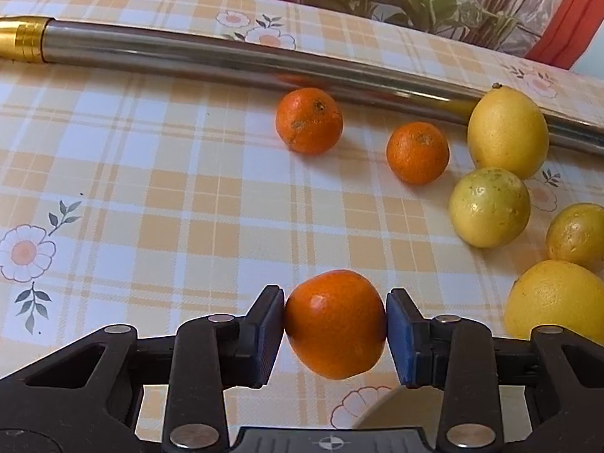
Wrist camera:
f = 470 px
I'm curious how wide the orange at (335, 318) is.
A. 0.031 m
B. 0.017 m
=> A
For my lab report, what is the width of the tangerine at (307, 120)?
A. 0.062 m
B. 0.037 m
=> B
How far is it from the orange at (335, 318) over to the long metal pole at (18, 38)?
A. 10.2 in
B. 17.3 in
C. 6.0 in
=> A
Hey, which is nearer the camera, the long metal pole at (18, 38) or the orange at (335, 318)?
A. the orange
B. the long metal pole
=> A
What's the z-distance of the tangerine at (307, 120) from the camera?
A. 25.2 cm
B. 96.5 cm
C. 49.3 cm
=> A
